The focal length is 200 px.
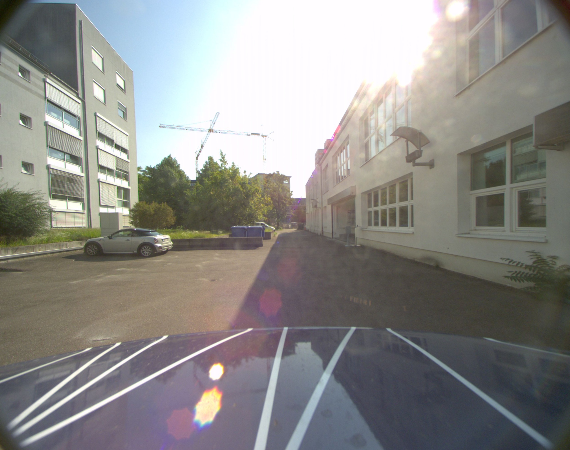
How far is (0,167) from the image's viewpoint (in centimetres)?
1170

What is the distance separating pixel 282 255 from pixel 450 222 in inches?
263

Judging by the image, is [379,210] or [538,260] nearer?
[538,260]

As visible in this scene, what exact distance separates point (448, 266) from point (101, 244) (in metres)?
13.7

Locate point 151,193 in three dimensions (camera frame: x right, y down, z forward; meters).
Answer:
(-20.94, -5.25, 31.23)

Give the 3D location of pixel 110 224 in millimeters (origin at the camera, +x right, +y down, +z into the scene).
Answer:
(-10713, -161, 12243)

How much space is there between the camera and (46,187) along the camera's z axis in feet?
46.2

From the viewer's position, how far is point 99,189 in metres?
18.7

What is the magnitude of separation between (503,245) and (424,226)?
2.41 metres

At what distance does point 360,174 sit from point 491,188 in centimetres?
636

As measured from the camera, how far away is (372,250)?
1038cm

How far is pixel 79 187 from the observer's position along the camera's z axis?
1708cm

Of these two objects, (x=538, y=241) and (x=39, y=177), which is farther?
(x=39, y=177)

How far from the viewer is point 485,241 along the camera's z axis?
4.83 m

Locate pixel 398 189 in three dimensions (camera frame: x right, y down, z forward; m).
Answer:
(4.75, -1.58, 8.46)

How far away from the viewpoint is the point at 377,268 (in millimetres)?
6694

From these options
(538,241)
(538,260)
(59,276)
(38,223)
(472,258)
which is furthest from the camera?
(38,223)

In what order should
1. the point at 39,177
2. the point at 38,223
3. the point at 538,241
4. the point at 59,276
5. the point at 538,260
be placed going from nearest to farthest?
the point at 538,260 < the point at 538,241 < the point at 59,276 < the point at 38,223 < the point at 39,177

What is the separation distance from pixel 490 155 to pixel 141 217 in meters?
24.1

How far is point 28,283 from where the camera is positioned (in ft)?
19.6

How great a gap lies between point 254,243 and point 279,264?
441 centimetres

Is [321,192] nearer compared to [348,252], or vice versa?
[348,252]

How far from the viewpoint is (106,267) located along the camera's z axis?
313 inches
